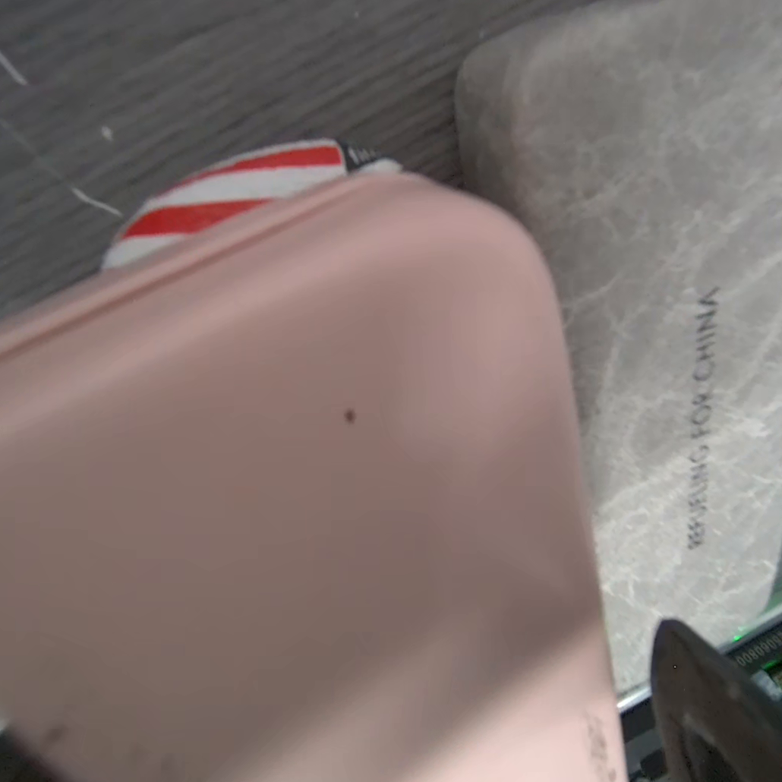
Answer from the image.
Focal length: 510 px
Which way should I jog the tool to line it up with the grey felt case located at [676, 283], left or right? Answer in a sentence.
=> Horizontally, the grey felt case located at [676, 283] is offset from the gripper to the right.
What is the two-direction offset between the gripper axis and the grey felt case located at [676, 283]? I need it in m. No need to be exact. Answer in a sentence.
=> In the tool frame, pointing the fingers straight at the grey felt case located at [676, 283] calls for a shift of 0.05 metres to the right and 0.06 metres up.
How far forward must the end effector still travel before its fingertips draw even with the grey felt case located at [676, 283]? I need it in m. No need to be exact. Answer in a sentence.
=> To be level with the grey felt case located at [676, 283], the gripper must still advance 0.02 metres.
